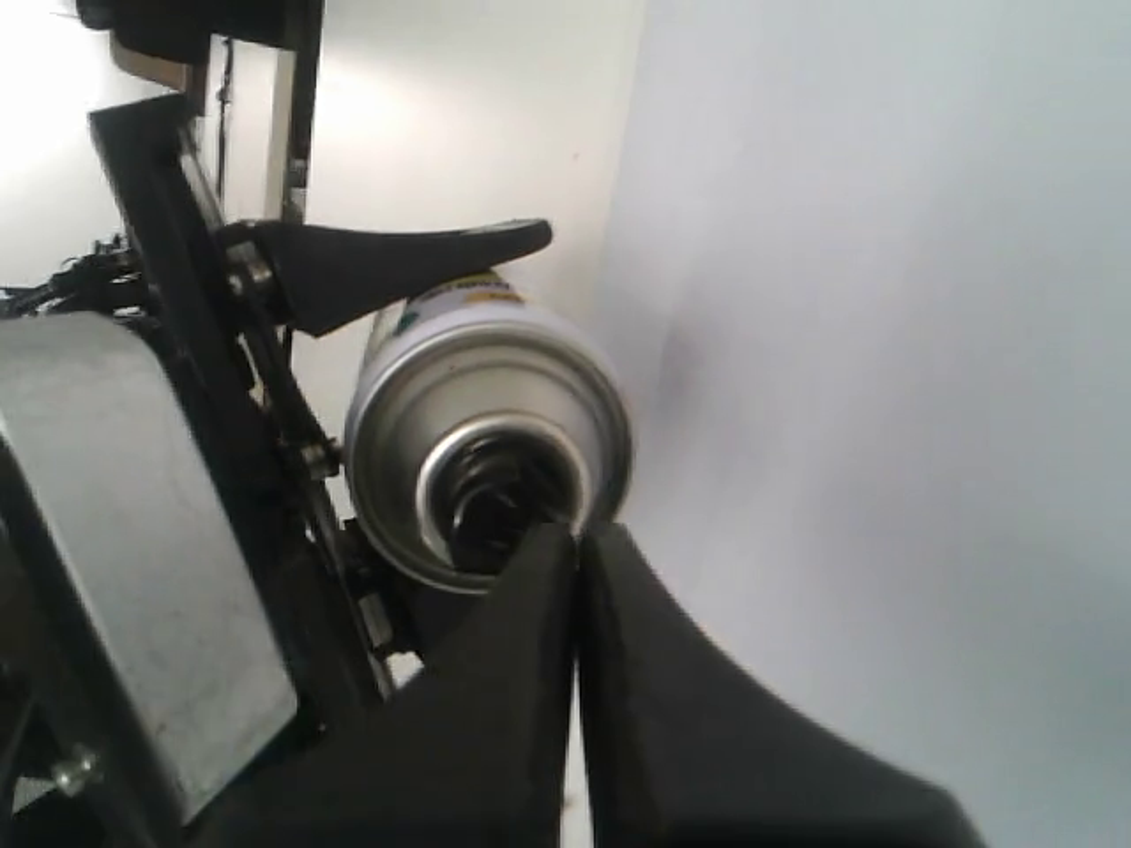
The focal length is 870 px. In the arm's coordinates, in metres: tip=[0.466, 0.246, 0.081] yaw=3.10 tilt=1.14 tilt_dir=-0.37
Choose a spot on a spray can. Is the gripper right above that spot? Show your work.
Spray can: at (478, 366)
Spot straight below the gripper: (1024, 565)
Gap right in the picture ≈ -0.049 m
Gap up in the picture ≈ 0.034 m
Picture right, in the arm's axes = (cos(yaw), sin(yaw)) = (cos(3.10), sin(3.10)) = (-0.999, 0.042)
Picture up, in the arm's axes = (-sin(yaw), cos(yaw)) = (-0.042, -0.999)
Move = gap right · picture right + gap up · picture up = -0.049 · (-0.999, 0.042) + 0.034 · (-0.042, -0.999) = (0.048, -0.036) m
New position = tip + move = (0.466, 0.246) + (0.048, -0.036) = (0.514, 0.210) m
Distance to move = √(0.048² + (-0.036)²) = 0.060 m
Lined up (within 0.02 m)? 0.060 ≥ 0.02, so no
